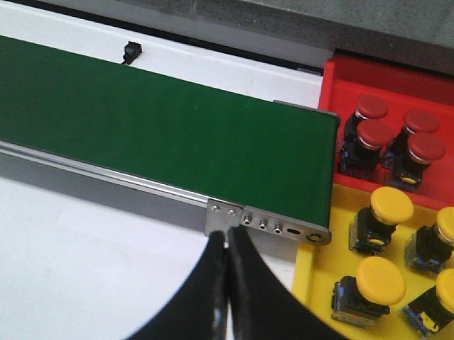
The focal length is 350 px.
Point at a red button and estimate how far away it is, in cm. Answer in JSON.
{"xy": [371, 105], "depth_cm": 40.3}
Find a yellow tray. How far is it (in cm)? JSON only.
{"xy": [322, 265], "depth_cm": 35.4}
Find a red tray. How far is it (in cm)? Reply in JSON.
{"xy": [350, 77], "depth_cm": 54.7}
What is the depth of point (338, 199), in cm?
39.7
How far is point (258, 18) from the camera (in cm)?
51.2
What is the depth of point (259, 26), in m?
0.52
